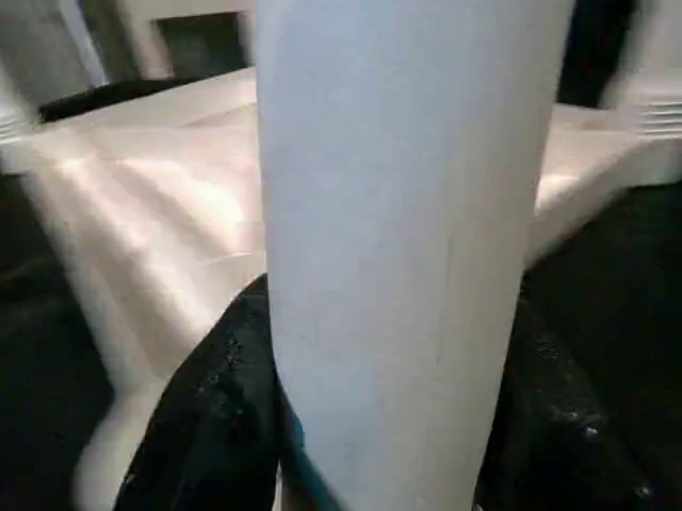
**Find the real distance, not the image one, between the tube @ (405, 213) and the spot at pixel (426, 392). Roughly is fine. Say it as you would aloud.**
three centimetres

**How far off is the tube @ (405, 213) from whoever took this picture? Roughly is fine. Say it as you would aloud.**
six centimetres

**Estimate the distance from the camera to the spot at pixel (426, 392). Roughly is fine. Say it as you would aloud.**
seven centimetres

